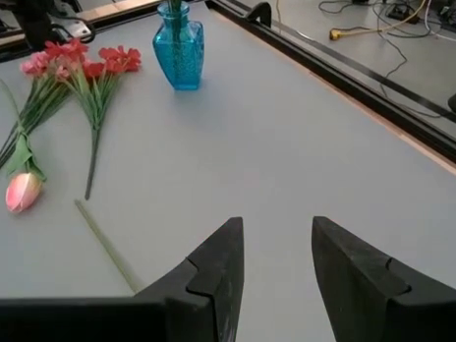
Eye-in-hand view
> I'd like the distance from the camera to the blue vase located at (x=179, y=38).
It's roughly 47.9 cm from the lens.
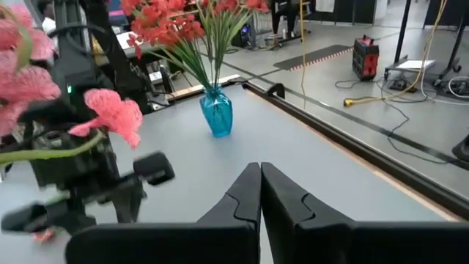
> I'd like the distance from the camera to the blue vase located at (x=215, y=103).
It's roughly 58.3 cm from the lens.
